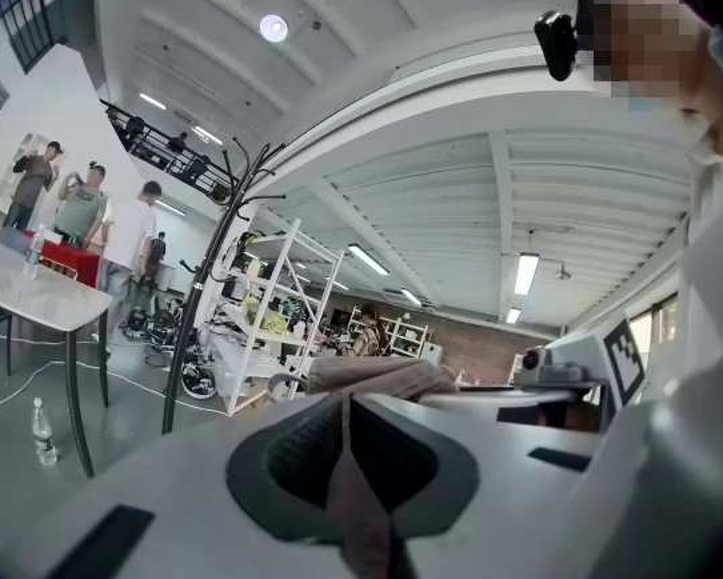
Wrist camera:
[request] Is the separation between the folded trousers seen at (375, 375) and the camera under 0.06 m? Answer yes or no.
[reply] no
[request] Work out how far the point at (180, 306) is from the camera's viewpoint. I need it in m.
[reply] 2.43 m
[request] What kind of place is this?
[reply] a large indoor workshop or lab
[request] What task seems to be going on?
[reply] handling a piece of fabric
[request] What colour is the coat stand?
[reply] black
[request] Quick one: depth of the point at (438, 271) in m?
[reply] 4.06 m
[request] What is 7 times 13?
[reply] 91
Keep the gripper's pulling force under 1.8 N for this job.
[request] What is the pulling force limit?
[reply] 1.8 N
[request] What's the range from the camera to the point at (482, 264) in m?
[reply] 3.12 m
